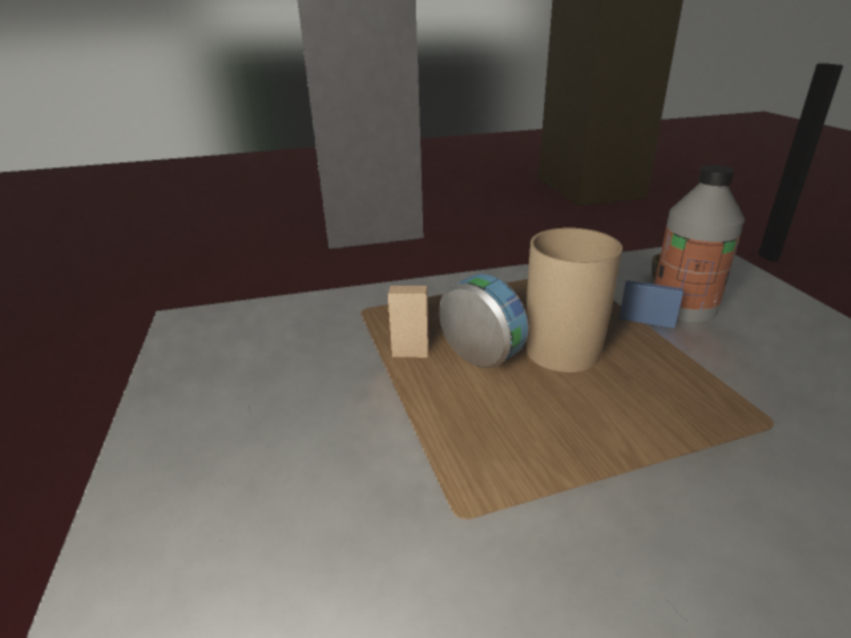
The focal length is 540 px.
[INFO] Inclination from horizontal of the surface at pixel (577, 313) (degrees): 89
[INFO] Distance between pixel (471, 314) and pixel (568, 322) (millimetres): 86
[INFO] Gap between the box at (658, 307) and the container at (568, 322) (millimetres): 54
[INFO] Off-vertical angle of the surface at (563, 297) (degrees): 1
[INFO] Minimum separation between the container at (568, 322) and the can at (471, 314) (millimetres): 11
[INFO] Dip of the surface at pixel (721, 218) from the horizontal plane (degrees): 54
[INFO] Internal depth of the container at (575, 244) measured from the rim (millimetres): 107
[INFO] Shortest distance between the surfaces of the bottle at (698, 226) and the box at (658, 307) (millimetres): 16
